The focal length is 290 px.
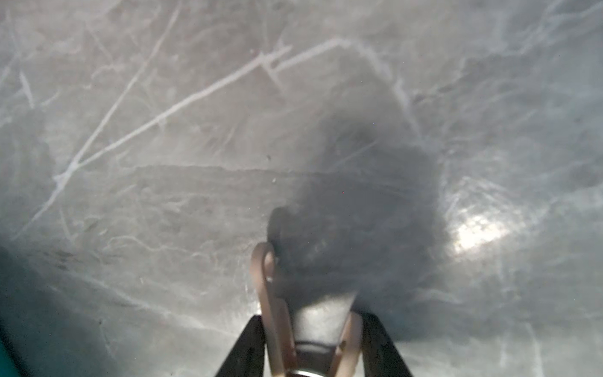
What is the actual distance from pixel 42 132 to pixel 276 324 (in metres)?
0.10

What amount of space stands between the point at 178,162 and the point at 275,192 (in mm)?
34

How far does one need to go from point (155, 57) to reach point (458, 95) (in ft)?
0.29

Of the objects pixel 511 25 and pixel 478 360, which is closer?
pixel 511 25

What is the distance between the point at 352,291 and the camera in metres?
0.10

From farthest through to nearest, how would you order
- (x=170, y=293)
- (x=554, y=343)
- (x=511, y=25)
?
(x=170, y=293) > (x=554, y=343) > (x=511, y=25)

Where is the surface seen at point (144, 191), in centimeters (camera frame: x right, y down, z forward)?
(-5.5, 0.0, 10.3)

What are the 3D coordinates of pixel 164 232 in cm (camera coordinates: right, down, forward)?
(-4.9, 1.4, 10.7)

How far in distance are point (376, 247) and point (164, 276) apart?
80 millimetres

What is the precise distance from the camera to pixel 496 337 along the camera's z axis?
9.0 centimetres

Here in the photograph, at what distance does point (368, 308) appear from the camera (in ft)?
0.32

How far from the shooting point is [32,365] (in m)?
0.15

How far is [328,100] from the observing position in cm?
7.9

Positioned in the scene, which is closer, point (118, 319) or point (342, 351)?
point (342, 351)

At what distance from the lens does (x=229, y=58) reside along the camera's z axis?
0.08 metres

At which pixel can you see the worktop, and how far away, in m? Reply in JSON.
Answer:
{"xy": [178, 95], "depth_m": 0.089}

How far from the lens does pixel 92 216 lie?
0.368ft

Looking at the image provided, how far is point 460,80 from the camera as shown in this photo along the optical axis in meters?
0.07

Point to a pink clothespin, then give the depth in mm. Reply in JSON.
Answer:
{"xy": [274, 317], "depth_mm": 98}
